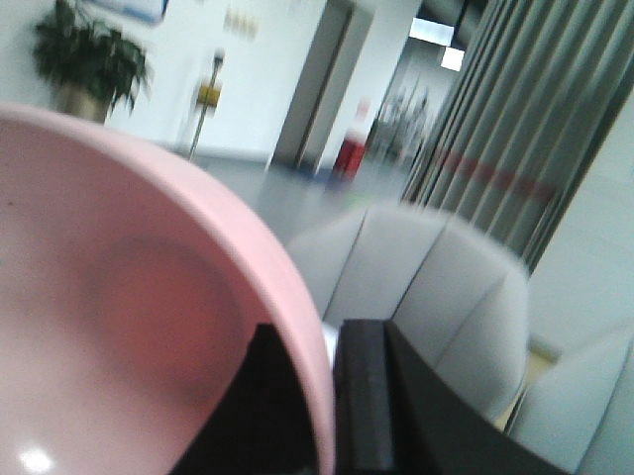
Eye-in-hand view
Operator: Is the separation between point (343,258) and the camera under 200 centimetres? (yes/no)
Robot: yes
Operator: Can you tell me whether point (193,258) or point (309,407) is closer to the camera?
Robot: point (309,407)
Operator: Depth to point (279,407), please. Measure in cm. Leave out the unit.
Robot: 8.2
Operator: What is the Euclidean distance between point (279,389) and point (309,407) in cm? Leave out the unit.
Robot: 0.7
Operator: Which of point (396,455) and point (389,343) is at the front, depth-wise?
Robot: point (396,455)
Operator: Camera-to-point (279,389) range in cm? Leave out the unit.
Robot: 8.6
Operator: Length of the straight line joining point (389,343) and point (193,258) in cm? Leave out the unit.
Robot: 6.5
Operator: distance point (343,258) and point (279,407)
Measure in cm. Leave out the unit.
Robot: 87.7
